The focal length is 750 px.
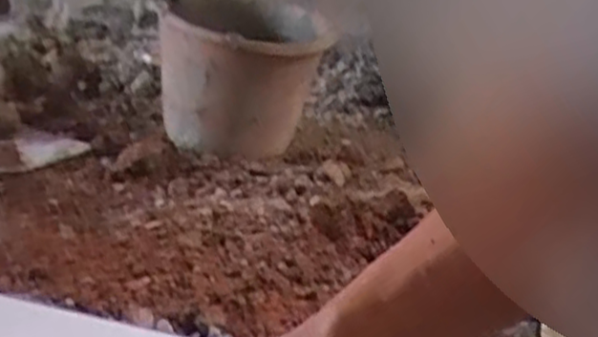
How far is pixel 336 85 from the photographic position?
1.312 meters

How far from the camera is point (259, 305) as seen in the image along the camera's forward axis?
2.285 ft

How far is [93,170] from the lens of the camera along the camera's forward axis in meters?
0.932

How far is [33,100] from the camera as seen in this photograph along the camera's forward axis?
43.41 inches

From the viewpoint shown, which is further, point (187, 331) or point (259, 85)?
point (259, 85)

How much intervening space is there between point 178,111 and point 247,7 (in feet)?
0.653

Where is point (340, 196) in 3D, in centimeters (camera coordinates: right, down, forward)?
(5.2, 3.5, 93.2)

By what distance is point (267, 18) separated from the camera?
110.9 centimetres

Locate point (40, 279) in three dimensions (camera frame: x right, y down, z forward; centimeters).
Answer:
(-24.2, 10.4, 69.0)

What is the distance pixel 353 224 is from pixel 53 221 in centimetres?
33.5

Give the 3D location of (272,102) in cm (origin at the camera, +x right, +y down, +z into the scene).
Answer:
(-3.4, -8.6, 97.7)

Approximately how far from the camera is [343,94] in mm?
1298

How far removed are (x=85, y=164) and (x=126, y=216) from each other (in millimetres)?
160

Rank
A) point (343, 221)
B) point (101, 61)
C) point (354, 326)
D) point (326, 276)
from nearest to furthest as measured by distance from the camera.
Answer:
point (354, 326), point (326, 276), point (343, 221), point (101, 61)

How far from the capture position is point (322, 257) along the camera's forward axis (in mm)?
793

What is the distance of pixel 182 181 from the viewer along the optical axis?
0.924 meters

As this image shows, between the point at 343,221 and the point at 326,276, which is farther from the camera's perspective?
the point at 343,221

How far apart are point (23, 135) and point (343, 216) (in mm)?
449

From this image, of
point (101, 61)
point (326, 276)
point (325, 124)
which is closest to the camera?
point (326, 276)

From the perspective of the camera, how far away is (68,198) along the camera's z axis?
33.82 inches

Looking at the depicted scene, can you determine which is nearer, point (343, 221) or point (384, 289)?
point (384, 289)

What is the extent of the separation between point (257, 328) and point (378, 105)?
65.4 cm

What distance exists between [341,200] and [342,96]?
0.405 metres
